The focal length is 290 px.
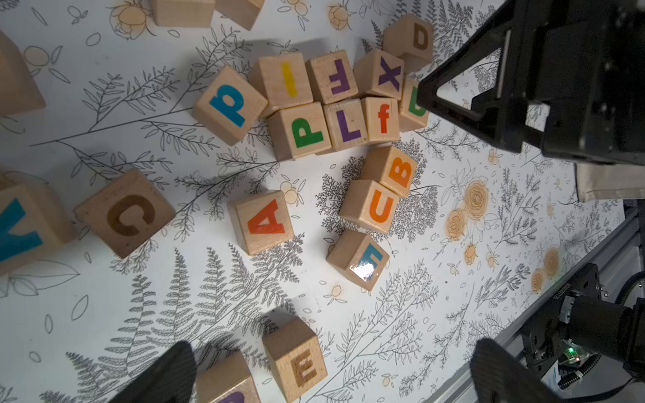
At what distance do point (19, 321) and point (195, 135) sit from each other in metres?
0.120

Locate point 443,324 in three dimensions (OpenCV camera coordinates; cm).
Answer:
(12.2, 11.4, 29.0)

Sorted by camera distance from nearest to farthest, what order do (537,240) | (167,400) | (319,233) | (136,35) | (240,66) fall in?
(167,400) → (136,35) → (240,66) → (319,233) → (537,240)

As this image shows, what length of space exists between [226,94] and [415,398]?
29.2 centimetres

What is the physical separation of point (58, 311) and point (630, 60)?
0.287 m

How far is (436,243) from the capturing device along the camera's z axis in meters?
0.281

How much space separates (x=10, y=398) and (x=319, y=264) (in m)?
0.173

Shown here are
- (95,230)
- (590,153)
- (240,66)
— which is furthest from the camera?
(240,66)

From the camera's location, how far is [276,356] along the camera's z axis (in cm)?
18.2

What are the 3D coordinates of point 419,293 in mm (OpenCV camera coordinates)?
(92, 81, 273)

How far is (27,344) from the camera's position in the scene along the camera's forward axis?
0.148 m

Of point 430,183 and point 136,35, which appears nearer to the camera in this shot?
point 136,35

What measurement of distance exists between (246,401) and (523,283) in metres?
0.347

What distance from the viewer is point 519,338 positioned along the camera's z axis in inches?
14.06

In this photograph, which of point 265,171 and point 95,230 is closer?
point 95,230

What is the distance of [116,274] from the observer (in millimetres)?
164

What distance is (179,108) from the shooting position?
173 millimetres

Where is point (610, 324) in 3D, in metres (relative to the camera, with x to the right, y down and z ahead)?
(0.347, 0.139, 0.341)

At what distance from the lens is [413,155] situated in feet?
0.863

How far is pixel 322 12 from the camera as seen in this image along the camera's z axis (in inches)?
8.42

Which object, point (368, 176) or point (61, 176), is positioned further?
point (368, 176)

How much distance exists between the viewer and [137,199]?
141mm

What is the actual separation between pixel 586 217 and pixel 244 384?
1.721 ft
